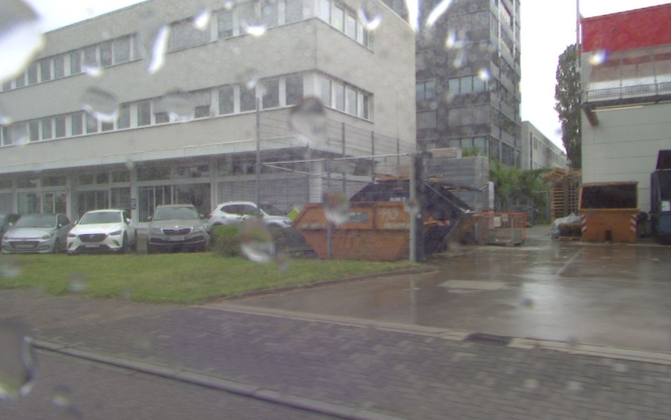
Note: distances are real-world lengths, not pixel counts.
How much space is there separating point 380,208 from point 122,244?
8540 mm

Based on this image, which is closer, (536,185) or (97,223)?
(97,223)

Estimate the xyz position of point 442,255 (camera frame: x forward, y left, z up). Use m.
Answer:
(15.51, -3.10, -1.27)

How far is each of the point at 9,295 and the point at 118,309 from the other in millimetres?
2952

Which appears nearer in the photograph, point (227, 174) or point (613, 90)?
point (613, 90)

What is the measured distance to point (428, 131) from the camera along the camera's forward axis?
62.3m

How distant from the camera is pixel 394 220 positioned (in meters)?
13.1

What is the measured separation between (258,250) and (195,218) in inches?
223

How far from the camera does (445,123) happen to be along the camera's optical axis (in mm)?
61411

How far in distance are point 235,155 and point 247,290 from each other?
15.0 m

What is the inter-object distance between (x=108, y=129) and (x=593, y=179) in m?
28.9

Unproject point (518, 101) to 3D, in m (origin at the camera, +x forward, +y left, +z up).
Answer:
(73.93, -24.98, 14.28)

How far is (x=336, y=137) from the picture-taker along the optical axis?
2451cm

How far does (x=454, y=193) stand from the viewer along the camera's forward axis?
1911 cm

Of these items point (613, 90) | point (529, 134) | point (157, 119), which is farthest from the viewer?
point (529, 134)

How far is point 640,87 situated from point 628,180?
18.1 ft

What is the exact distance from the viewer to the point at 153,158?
25.3 m

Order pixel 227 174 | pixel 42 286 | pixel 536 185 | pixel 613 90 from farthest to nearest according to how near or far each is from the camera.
pixel 536 185, pixel 227 174, pixel 613 90, pixel 42 286

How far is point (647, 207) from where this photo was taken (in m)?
22.0

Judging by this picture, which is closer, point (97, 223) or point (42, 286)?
point (42, 286)

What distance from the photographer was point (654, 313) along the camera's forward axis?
7.28 metres

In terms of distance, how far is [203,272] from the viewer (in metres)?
11.0

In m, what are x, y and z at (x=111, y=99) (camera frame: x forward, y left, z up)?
(29.57, 13.02, 6.17)
